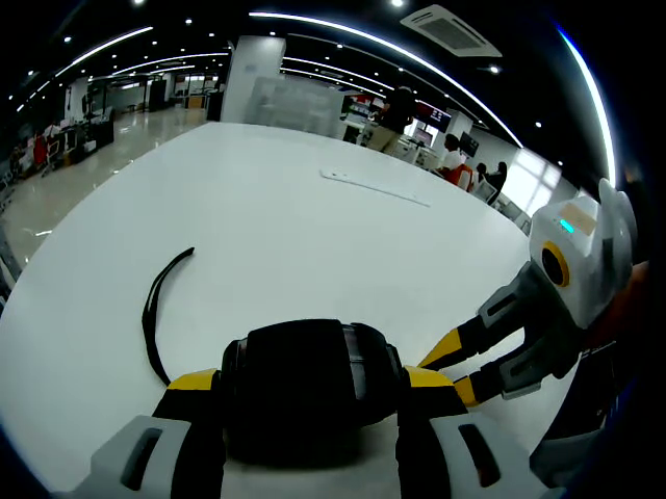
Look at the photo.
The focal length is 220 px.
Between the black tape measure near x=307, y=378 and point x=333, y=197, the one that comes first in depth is the black tape measure near x=307, y=378.
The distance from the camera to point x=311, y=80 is 4880 mm.
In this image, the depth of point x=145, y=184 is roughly 268 mm.
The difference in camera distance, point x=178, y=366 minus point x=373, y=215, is -242 mm.
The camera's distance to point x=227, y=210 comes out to 264 mm.
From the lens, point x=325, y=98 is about 890 mm away.
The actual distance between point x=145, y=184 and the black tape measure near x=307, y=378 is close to 394 mm.
